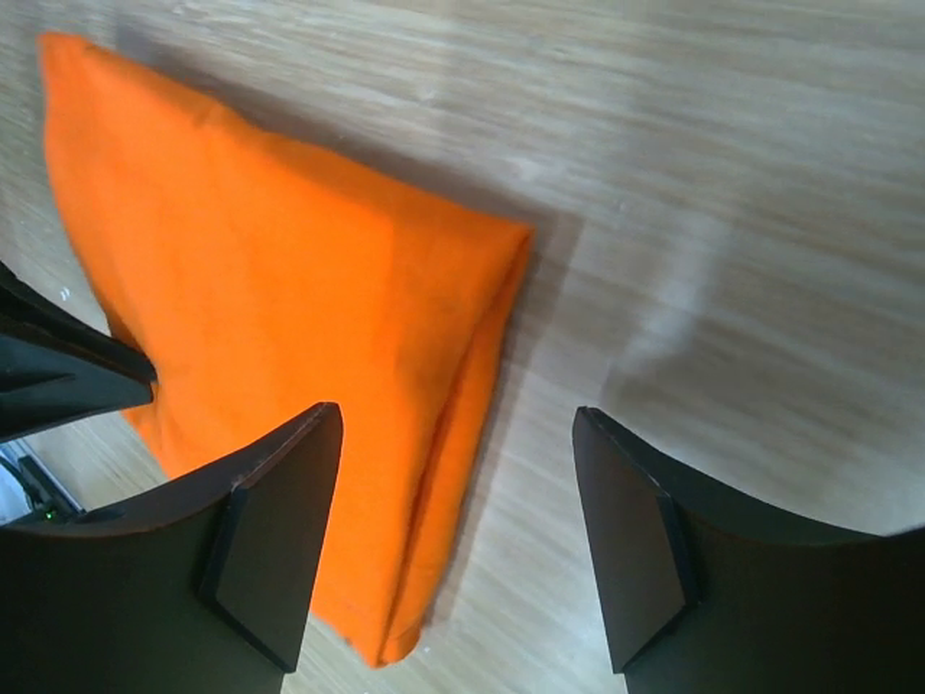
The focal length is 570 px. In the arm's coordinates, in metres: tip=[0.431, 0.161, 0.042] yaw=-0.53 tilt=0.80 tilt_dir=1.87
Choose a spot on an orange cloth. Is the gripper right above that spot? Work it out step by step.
Orange cloth: pixel (284, 278)
Going straight down, the gripper lands at: (498, 388)
Error right in the picture ~ -0.072 m
Error up in the picture ~ 0.025 m
Picture right, in the arm's axes = (cos(yaw), sin(yaw)) = (cos(-0.53), sin(-0.53)) = (0.863, -0.506)
Picture up, in the arm's axes = (-sin(yaw), cos(yaw)) = (0.506, 0.863)
Move = error right * picture right + error up * picture up = -0.072 * (0.863, -0.506) + 0.025 * (0.506, 0.863) = (-0.049, 0.058) m
New position = tip + move = (0.431, 0.161) + (-0.049, 0.058) = (0.382, 0.219) m
Length of the move = sqrt((-0.049)**2 + 0.058**2) = 0.076 m
Lined up (within 0.02 m)? 0.076 >= 0.02, so no
